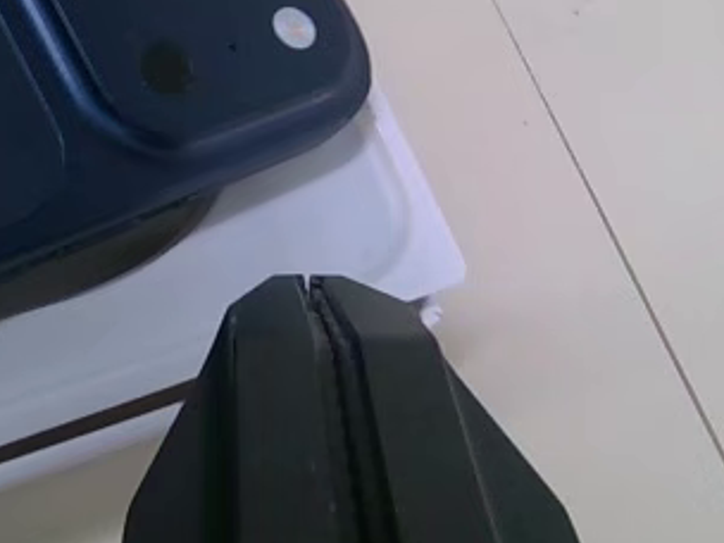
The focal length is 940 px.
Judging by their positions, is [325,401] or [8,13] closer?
[325,401]

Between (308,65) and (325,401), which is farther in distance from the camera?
(308,65)

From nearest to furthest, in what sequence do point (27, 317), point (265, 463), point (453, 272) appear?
1. point (265, 463)
2. point (27, 317)
3. point (453, 272)

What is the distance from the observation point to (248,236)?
12.7cm

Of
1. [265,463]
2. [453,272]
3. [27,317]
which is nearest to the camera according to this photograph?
[265,463]

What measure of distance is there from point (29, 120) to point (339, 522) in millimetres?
68

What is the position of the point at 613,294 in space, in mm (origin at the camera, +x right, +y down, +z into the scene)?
(43, 4, 171)

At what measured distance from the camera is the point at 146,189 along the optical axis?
114 millimetres

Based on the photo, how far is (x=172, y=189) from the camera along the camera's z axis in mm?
116

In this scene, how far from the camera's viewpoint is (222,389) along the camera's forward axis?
72mm

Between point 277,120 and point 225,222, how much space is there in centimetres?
1.5

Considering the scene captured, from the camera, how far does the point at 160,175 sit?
115mm

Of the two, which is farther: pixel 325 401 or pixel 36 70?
pixel 36 70

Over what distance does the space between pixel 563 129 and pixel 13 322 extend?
0.113 metres

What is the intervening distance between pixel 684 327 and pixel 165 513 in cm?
13.2

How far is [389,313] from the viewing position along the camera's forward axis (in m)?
0.086

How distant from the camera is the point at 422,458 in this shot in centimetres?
6.8

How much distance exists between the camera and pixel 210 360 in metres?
0.079

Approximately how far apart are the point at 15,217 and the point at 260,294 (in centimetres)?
3.3

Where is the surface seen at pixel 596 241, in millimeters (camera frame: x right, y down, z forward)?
(41, -5, 174)

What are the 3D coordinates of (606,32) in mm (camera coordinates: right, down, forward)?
(50, -49, 200)

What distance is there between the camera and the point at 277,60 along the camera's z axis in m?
0.127

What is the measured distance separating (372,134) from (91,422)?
0.213ft
